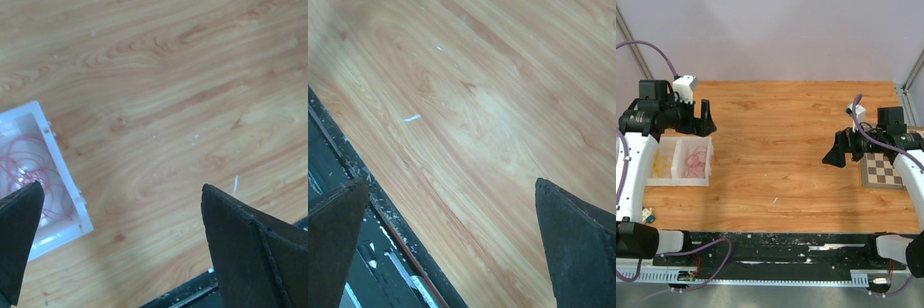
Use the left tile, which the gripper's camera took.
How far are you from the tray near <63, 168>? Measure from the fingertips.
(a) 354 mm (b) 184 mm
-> (b)
